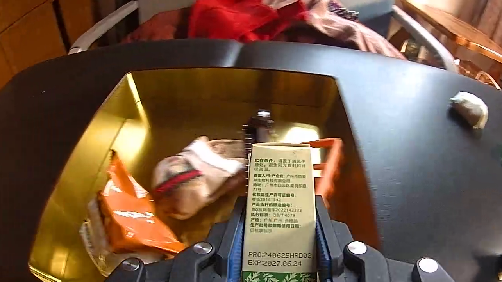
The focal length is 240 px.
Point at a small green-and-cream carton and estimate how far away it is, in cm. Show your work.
Pixel: (279, 217)
Endpoints: (245, 218), (315, 218)
Span in pixels = 315 - 245 = 70 px
True span ≈ 3.0 cm
Distance from the camera = focal length × true span / span in pixels = 240 × 3.0 / 70 = 10.3 cm
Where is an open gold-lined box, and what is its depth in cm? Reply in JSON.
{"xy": [88, 178], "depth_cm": 19.8}
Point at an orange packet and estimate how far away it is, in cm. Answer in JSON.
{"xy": [131, 217], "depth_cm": 13.0}
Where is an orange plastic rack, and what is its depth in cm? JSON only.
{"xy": [329, 171], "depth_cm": 19.0}
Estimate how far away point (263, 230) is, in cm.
9.4
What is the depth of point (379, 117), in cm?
32.6
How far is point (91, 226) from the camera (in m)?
0.130
